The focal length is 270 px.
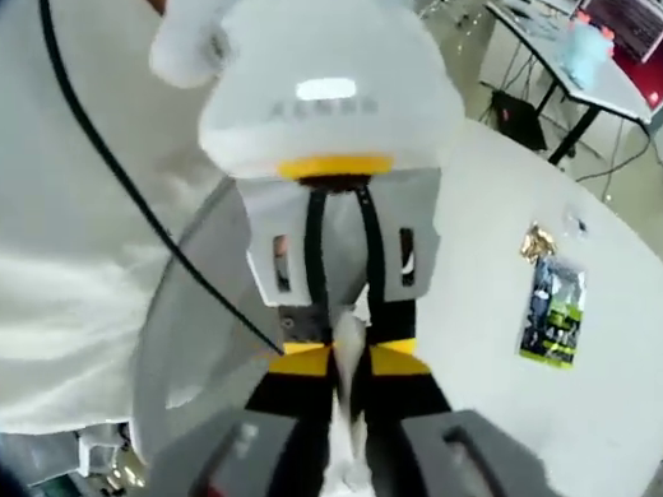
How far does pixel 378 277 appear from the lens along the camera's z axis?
0.114m

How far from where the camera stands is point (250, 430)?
0.052 meters

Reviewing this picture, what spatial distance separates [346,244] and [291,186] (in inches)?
9.34

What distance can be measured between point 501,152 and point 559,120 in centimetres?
173.2

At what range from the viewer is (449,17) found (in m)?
1.744

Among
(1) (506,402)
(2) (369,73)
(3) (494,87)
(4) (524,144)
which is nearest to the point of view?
(2) (369,73)

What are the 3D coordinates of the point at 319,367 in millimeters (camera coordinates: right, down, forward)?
(-5, 45, 93)

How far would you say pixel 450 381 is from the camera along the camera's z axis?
0.273 metres

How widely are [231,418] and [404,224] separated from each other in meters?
0.093

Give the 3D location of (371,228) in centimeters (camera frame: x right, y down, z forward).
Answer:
(1.7, -0.8, 11.2)

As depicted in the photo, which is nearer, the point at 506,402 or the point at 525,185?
the point at 506,402

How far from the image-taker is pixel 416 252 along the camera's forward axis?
0.109 meters

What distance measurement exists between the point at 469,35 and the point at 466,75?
0.849 m

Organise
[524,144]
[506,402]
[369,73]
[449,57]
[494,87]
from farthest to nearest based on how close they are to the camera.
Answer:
1. [449,57]
2. [494,87]
3. [524,144]
4. [506,402]
5. [369,73]

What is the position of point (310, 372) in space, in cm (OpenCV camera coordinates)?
(-0.8, 4.4, 8.8)

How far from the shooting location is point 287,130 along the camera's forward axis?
0.136 feet

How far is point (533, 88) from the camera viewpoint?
1114 mm

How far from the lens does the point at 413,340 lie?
0.387 feet

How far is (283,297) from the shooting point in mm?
119

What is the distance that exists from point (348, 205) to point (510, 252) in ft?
0.784

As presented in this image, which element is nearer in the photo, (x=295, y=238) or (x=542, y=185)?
(x=295, y=238)

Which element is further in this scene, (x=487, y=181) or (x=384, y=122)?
(x=487, y=181)
